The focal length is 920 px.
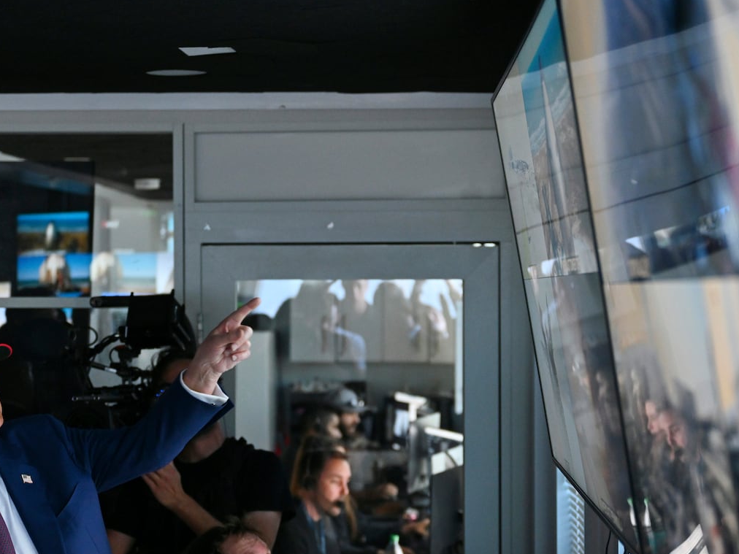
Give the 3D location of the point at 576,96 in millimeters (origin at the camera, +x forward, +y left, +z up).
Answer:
(1191, -268, 233)

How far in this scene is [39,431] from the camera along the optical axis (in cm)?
242

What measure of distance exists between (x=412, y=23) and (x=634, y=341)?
4.91ft

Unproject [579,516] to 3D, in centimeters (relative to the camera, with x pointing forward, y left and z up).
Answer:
(295, -68, -77)

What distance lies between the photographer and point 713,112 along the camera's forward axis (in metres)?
0.73

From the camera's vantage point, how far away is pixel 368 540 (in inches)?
132

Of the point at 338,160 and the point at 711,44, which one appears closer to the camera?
the point at 711,44

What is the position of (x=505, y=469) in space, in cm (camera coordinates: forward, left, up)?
(330, -49, -69)

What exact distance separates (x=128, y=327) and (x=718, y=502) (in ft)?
7.93

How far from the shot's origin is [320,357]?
338cm

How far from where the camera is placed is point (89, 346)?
320 centimetres

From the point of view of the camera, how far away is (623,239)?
1.05 meters

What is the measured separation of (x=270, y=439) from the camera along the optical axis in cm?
339

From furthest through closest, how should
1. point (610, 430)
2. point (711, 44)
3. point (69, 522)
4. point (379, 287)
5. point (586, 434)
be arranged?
point (379, 287)
point (69, 522)
point (586, 434)
point (610, 430)
point (711, 44)

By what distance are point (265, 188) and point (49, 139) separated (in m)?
0.83

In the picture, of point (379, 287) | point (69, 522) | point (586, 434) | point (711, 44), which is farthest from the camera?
point (379, 287)

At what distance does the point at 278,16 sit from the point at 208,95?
1.12 m

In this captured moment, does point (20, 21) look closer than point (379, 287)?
Yes

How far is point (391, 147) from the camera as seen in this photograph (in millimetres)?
3374

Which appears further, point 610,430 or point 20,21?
point 20,21

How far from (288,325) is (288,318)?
27mm

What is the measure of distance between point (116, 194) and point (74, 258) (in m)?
0.28

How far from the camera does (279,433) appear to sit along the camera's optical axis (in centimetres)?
339
